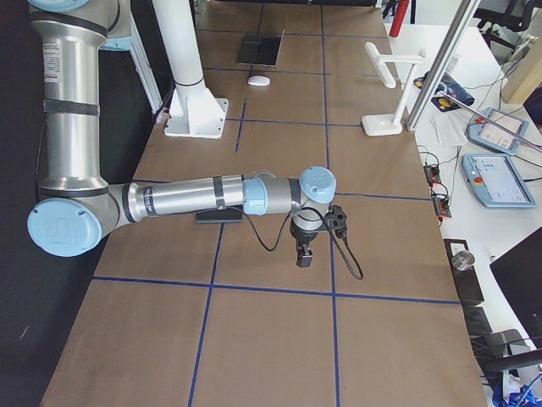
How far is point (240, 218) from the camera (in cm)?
115.7
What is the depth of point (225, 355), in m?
0.91
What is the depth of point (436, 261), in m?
1.07
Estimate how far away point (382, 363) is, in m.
0.90
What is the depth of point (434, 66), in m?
1.21
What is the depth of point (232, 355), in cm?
90.8
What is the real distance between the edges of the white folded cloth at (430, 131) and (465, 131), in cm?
16.0
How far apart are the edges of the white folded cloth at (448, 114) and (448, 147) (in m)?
0.22
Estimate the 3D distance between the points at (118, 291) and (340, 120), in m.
1.15
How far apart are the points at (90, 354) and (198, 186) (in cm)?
62.0
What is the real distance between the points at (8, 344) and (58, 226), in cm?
52.5
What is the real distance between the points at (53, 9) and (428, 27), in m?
2.40
